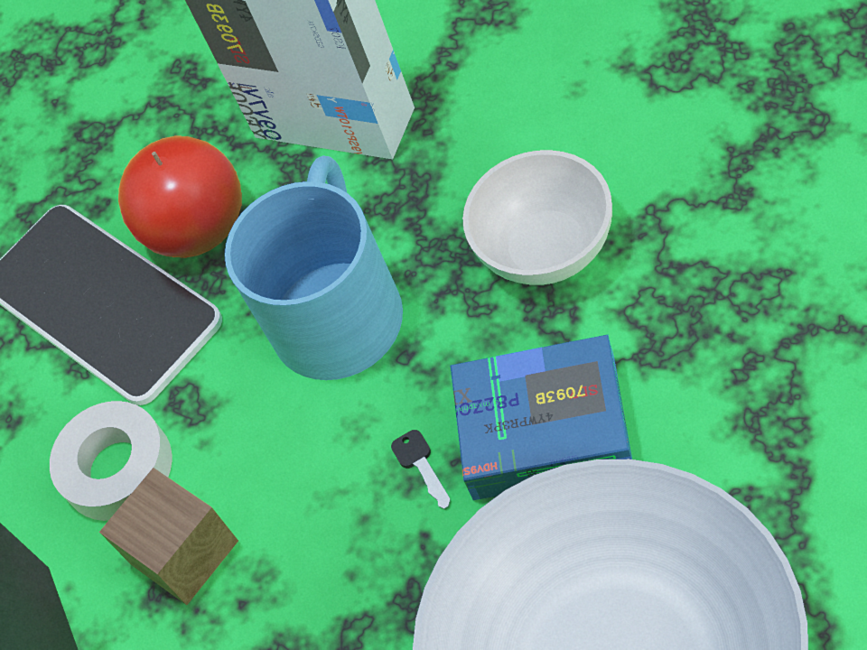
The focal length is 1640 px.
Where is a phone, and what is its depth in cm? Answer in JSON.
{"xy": [105, 304], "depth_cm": 96.8}
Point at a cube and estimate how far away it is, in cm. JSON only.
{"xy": [170, 535], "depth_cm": 83.7}
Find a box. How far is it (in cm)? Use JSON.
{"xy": [537, 413], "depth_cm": 84.7}
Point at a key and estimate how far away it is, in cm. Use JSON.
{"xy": [417, 459], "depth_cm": 87.4}
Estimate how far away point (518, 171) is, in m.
0.929
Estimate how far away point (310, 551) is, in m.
0.864
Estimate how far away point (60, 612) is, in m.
0.785
